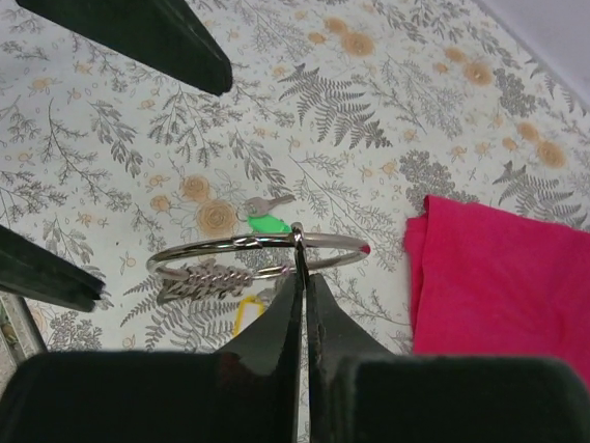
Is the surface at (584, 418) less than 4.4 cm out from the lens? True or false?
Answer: True
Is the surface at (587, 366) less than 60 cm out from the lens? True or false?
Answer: True
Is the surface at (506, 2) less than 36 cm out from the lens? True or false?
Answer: False
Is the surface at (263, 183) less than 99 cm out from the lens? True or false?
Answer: True
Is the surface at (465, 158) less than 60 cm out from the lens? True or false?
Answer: True
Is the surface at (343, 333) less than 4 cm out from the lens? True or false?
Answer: False
